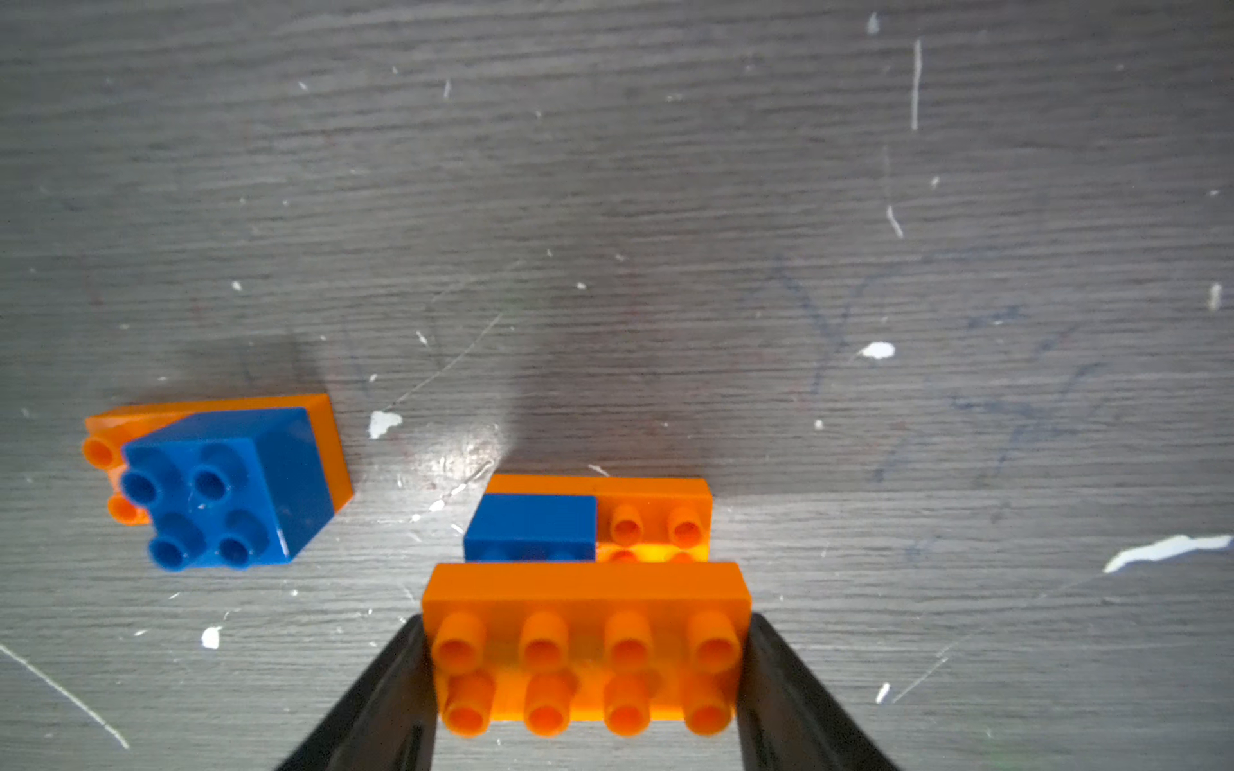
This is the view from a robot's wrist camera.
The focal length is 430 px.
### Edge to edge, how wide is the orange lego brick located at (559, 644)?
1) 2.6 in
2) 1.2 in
2

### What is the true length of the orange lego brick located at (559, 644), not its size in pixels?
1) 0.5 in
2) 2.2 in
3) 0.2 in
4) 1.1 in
2

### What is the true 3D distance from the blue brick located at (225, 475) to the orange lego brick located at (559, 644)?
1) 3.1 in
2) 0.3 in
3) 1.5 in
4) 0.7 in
1

